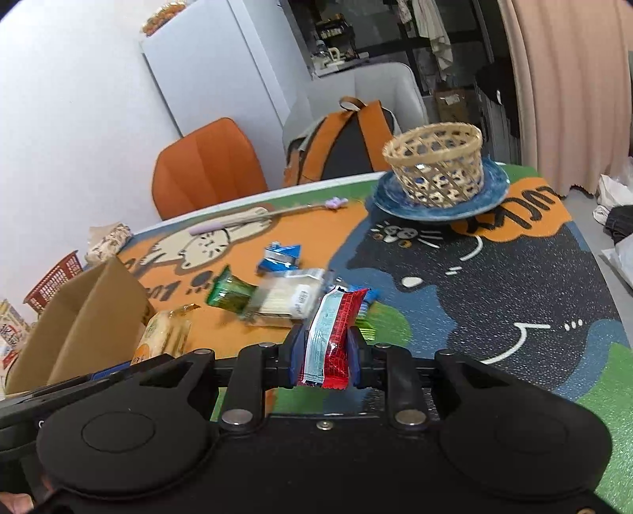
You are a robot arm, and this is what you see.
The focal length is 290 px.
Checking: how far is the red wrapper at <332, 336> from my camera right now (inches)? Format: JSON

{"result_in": 5.3}

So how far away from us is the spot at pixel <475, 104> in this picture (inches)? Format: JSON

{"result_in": 88.2}

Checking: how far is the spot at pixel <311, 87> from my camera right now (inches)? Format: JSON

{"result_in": 32.6}

